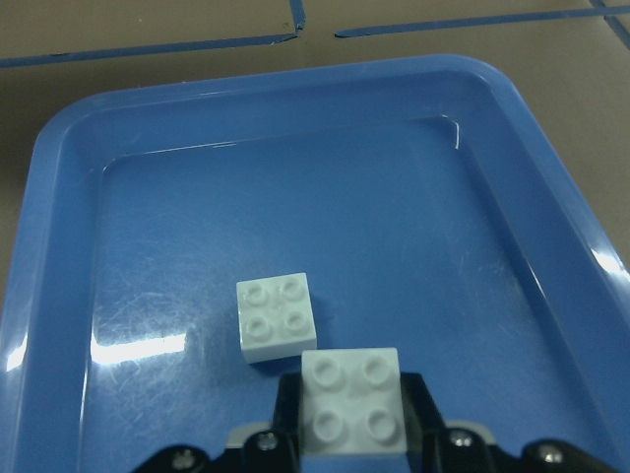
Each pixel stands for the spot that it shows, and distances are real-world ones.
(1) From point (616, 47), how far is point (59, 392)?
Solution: about 41.4 cm
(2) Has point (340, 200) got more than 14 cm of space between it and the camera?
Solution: yes
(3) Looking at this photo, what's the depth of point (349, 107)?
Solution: about 27.8 cm
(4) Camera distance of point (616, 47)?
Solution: about 33.6 cm
